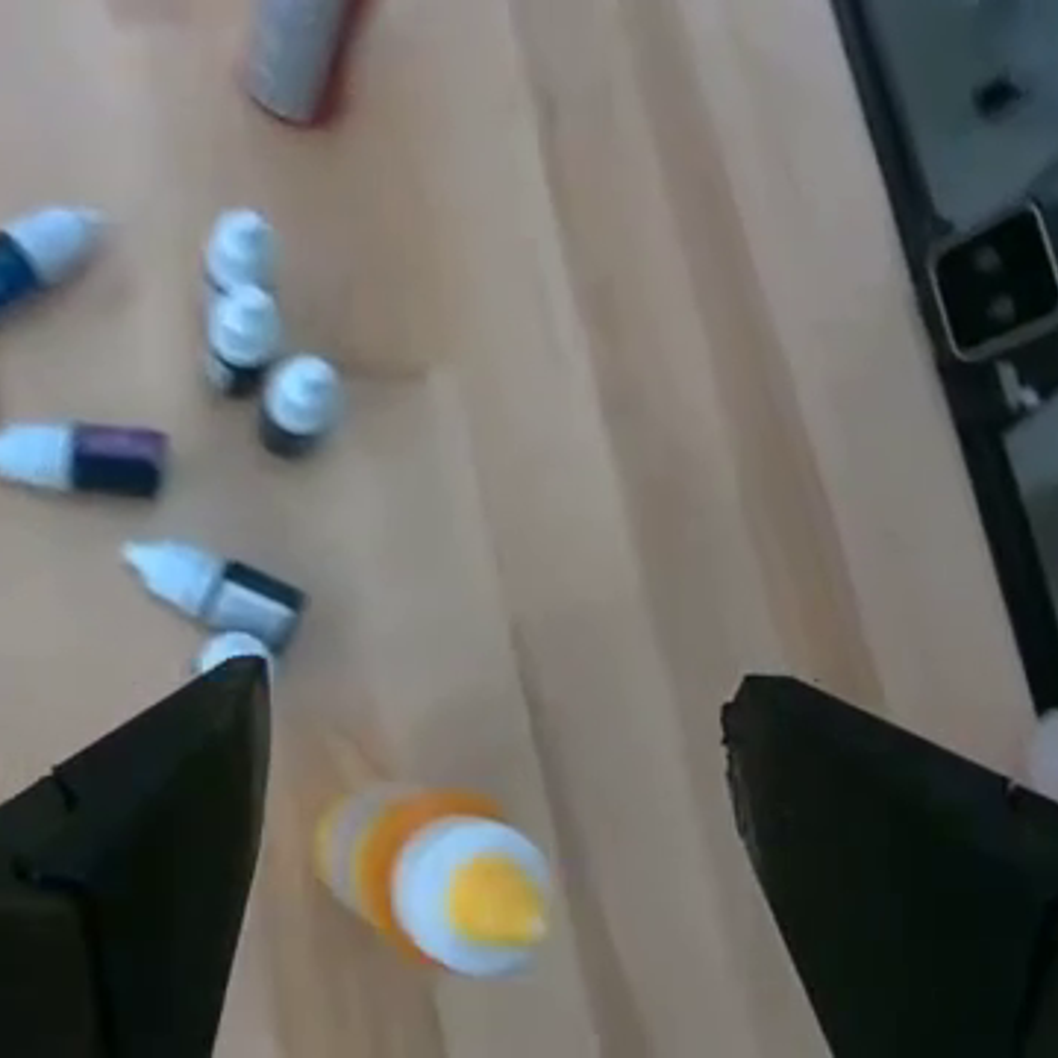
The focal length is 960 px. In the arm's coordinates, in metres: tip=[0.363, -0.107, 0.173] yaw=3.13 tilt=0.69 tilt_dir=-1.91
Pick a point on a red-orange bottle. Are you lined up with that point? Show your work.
Red-orange bottle: pixel (304, 51)
Where the gripper would land if lowered straight down: (307, 776)
Error right in the picture ≈ -0.015 m
Error up in the picture ≈ 0.195 m
Picture right, in the arm's axes = (cos(yaw), sin(yaw)) = (cos(3.13), sin(3.13)) = (-1.000, 0.012)
Picture up, in the arm's axes = (-sin(yaw), cos(yaw)) = (-0.012, -1.000)
Move = error right × picture right + error up × picture up = -0.015 × (-1.000, 0.012) + 0.195 × (-0.012, -1.000) = (0.013, -0.195) m
Target = tip + move = (0.363, -0.107) + (0.013, -0.195) = (0.376, -0.302) m
Distance to move = √(0.013² + (-0.195)²) = 0.195 m
Lined up (within 0.02 m)? 0.195 ≥ 0.02, so no
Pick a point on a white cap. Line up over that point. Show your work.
White cap: pixel (216, 589)
Where the gripper would land if lowered straight down: (307, 776)
Error right in the picture ≈ -0.028 m
Error up in the picture ≈ 0.045 m
Picture right, in the arm's axes = (cos(yaw), sin(yaw)) = (cos(3.13), sin(3.13)) = (-1.000, 0.012)
Picture up, in the arm's axes = (-sin(yaw), cos(yaw)) = (-0.012, -1.000)
Move = error right × picture right + error up × picture up = -0.028 × (-1.000, 0.012) + 0.045 × (-0.012, -1.000) = (0.027, -0.045) m
Target = tip + move = (0.363, -0.107) + (0.027, -0.045) = (0.390, -0.152) m
Distance to move = √(0.027² + (-0.045)²) = 0.052 m
Lined up to begin with (within 0.02 m)? 0.052 ≥ 0.02, so no
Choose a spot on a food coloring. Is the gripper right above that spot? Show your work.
Food coloring: pixel (77, 459)
Where the gripper would land if lowered straight down: (307, 776)
Error right in the picture ≈ -0.065 m
Error up in the picture ≈ 0.076 m
Picture right, in the arm's axes = (cos(yaw), sin(yaw)) = (cos(3.13), sin(3.13)) = (-1.000, 0.012)
Picture up, in the arm's axes = (-sin(yaw), cos(yaw)) = (-0.012, -1.000)
Move = error right × picture right + error up × picture up = -0.065 × (-1.000, 0.012) + 0.076 × (-0.012, -1.000) = (0.064, -0.077) m
Target = tip + move = (0.363, -0.107) + (0.064, -0.077) = (0.427, -0.184) m
Distance to move = √(0.064² + (-0.077)²) = 0.100 m
Lined up (within 0.02 m)? 0.100 ≥ 0.02, so no
